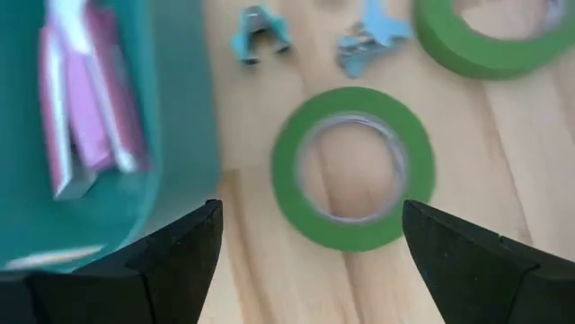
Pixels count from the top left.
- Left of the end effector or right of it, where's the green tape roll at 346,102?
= right
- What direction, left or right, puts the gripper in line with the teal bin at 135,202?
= left
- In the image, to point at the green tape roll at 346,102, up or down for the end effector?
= up
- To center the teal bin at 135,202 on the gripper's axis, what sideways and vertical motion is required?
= left by 14.6 cm and down by 6.2 cm
